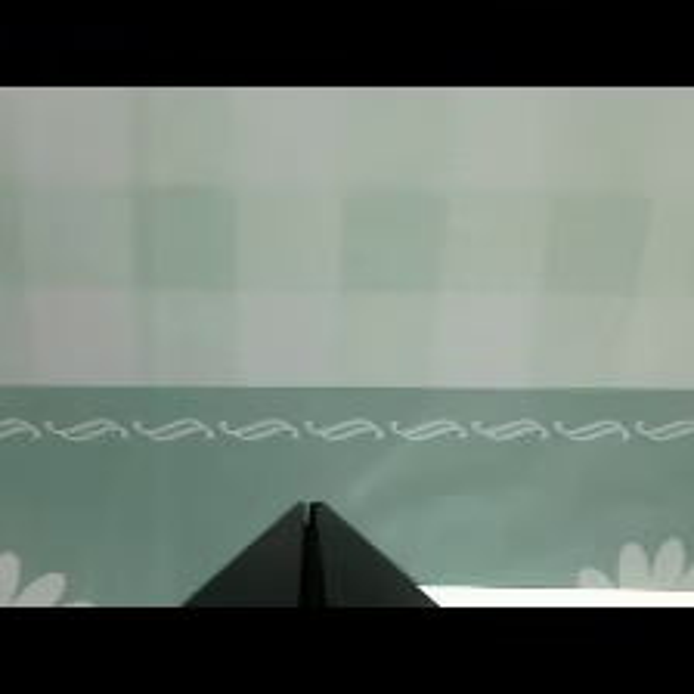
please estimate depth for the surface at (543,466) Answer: 13 inches or so.
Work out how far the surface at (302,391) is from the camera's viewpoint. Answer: About 12 inches from the camera.
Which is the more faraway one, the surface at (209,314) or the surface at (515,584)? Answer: The surface at (515,584) is more distant.
